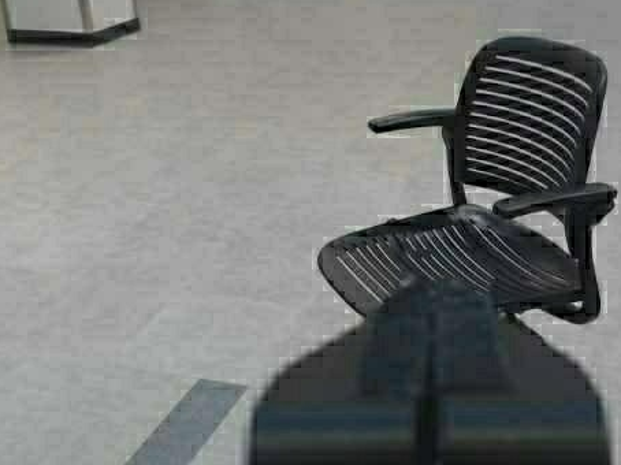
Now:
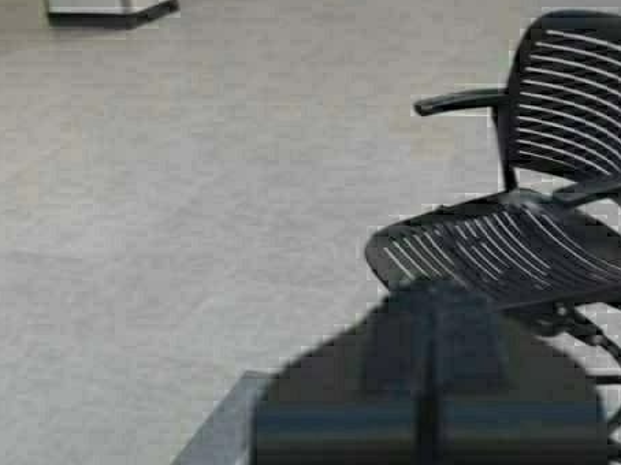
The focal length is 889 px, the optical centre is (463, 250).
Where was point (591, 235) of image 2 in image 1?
[528, 246]
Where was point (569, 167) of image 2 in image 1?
[514, 184]
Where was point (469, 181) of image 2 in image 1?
[422, 201]
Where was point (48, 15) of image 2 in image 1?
[7, 36]
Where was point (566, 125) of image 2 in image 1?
[511, 144]
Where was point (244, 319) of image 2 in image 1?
[198, 329]
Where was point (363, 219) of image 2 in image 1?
[317, 234]
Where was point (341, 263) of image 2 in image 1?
[295, 277]
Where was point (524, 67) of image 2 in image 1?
[471, 89]
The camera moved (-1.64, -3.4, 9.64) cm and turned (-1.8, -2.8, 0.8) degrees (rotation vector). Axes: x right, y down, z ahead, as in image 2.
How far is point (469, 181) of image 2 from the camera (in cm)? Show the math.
Match in image 1: (422, 201)
Lens distortion: small
Without the rotation = (422, 201) rotated by (1.8, 2.8, -0.8) degrees = (465, 173)
Parallax in y = 173 − 181 = -8 px, too small to triangulate
Estimated depth ≈ 318.3 cm
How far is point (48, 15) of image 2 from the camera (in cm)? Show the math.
Match in image 1: (7, 36)
Lens distortion: small
Without the rotation = (7, 36) rotated by (1.8, 2.8, -0.8) degrees = (54, 18)
Parallax in x = 54 − 48 = 6 px, too small to triangulate
Estimated depth ≈ 560.8 cm
